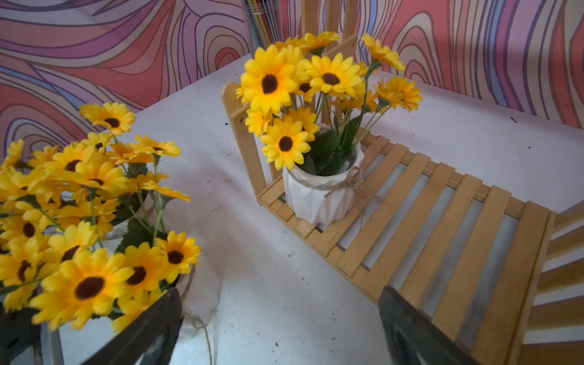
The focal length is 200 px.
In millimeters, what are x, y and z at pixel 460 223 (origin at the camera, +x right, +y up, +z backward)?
(214, -46, -245)

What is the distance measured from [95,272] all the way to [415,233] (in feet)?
0.945

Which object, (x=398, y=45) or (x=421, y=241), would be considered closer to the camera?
(x=421, y=241)

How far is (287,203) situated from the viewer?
27.7cm

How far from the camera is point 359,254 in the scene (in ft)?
0.753

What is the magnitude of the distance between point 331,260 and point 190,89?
1.756 ft

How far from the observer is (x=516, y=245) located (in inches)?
8.77

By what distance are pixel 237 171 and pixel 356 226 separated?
0.207 m

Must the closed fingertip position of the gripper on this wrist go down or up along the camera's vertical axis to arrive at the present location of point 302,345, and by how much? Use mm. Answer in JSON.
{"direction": "down", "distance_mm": 102}

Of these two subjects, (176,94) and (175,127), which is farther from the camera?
(176,94)

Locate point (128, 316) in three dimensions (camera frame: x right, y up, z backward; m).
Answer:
(-0.096, -0.079, -0.128)

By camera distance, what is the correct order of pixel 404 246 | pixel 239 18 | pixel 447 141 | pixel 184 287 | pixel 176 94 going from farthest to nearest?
pixel 239 18
pixel 176 94
pixel 447 141
pixel 404 246
pixel 184 287

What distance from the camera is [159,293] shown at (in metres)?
0.138

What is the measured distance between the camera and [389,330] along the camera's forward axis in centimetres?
8.9

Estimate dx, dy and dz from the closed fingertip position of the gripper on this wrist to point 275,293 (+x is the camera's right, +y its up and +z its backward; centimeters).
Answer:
(-0.8, -6.9, -13.9)

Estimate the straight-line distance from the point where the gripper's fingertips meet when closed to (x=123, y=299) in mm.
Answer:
104

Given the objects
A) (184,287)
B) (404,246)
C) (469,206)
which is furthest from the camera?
(469,206)

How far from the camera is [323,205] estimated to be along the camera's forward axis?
0.221 m

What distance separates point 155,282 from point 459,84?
2.007 feet

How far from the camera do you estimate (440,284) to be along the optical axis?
0.708 feet

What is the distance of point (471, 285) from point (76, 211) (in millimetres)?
358

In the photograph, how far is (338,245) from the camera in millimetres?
241

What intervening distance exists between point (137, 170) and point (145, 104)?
0.478 m

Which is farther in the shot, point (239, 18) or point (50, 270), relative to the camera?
point (239, 18)

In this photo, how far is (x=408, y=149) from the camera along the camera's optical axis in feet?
1.044

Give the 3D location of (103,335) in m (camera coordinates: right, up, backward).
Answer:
(-0.200, -0.159, -0.227)

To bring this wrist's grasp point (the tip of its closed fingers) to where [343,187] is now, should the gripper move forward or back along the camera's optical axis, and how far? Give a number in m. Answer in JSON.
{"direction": "forward", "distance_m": 0.108}
